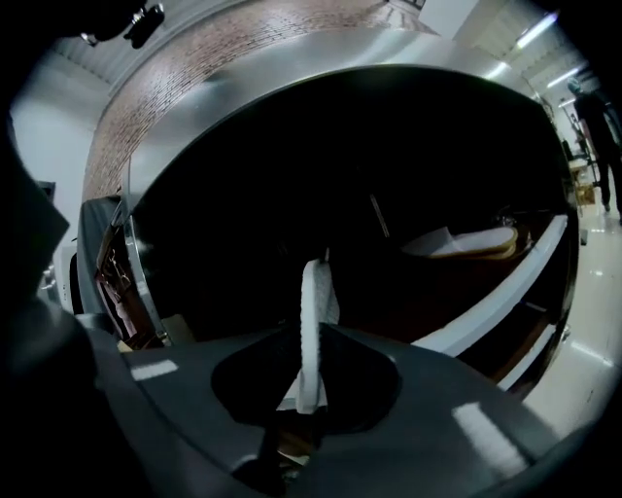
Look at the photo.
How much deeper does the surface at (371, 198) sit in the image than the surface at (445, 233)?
roughly 8.3 inches
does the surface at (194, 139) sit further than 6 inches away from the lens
nope
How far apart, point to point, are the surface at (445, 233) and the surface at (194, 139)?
roughly 15.1 inches
